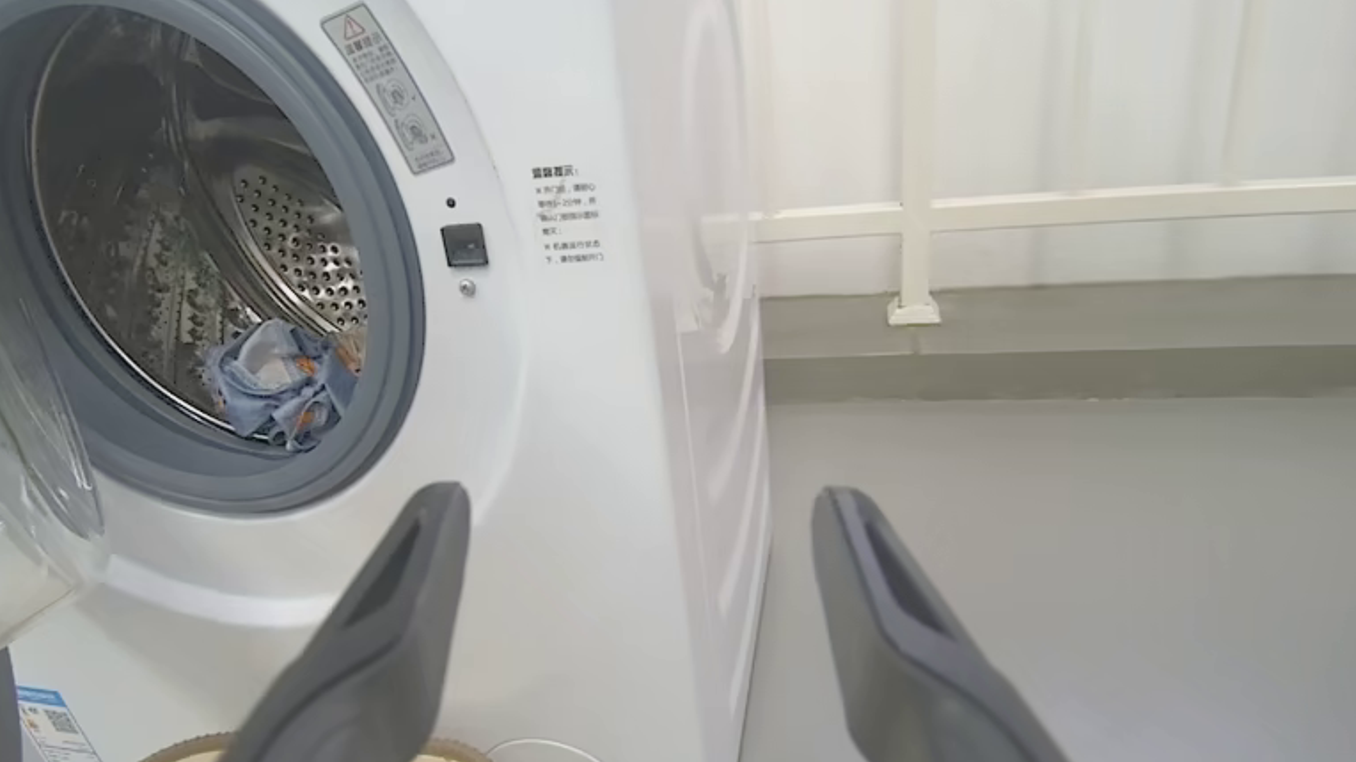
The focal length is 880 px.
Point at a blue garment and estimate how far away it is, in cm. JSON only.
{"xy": [281, 381], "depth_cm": 63.7}
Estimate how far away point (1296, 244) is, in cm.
127.3
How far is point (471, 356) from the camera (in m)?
0.487
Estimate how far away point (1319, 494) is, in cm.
94.8
